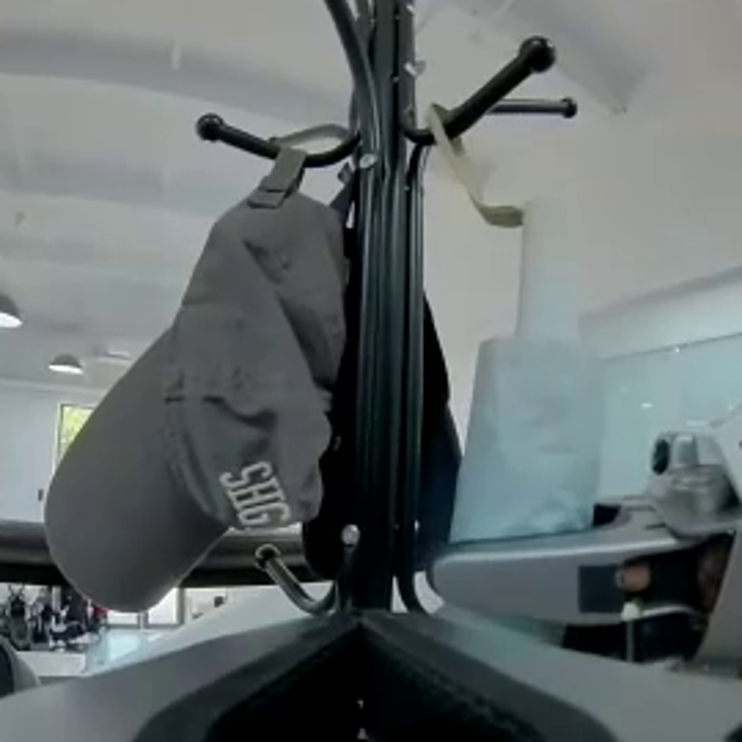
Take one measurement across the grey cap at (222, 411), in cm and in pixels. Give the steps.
Physical size ≈ 10.5 cm
Endpoints: (140, 357), (324, 478)
Apparent size = sqrt((324 - 140)^2 + (478 - 357)^2) = 220 px
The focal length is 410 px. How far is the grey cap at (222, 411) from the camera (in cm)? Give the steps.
Depth = focal length * physical size / apparent size = 410 * 10.5 / 220 = 19.6 cm
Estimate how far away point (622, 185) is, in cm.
242.7
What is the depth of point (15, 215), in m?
3.373
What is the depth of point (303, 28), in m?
2.157
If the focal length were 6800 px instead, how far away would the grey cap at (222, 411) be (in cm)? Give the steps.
Depth = focal length * physical size / apparent size = 6800 * 10.5 / 220 = 324.5 cm
